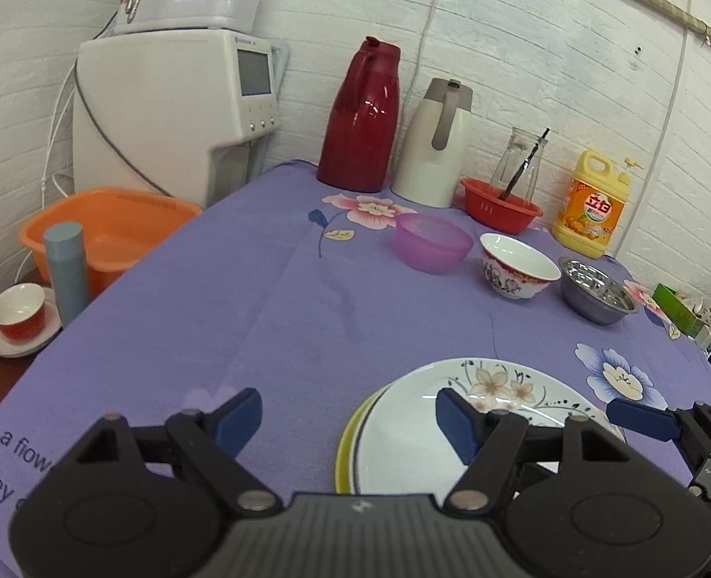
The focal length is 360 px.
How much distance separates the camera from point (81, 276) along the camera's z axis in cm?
36.9

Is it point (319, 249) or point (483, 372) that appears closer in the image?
point (483, 372)

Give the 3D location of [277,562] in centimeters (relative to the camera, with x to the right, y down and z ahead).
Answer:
(-1.2, 4.1, 4.2)

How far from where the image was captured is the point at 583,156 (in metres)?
0.655

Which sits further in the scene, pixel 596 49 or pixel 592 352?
pixel 596 49

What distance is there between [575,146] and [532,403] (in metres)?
0.766

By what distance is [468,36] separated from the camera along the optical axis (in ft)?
2.082

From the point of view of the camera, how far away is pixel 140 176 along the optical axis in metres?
0.633

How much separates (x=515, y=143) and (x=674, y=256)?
705mm

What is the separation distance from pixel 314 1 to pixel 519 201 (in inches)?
25.18

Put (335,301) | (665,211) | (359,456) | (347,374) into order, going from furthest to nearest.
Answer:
(665,211) → (335,301) → (347,374) → (359,456)

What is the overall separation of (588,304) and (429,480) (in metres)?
0.357

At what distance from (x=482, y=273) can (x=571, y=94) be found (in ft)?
1.920

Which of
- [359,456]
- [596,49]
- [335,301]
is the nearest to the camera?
[359,456]

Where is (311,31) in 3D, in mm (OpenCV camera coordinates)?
(-103, -584, 669)

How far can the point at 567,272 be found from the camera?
470 mm

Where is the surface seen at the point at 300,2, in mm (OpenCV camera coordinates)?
(-129, -655, 631)

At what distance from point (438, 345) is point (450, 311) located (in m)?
0.064

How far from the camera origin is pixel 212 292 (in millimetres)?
300

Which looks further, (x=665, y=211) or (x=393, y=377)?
(x=665, y=211)

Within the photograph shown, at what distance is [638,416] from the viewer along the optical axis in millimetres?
166

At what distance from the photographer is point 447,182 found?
26.38 inches

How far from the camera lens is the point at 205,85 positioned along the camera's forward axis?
21.06 inches
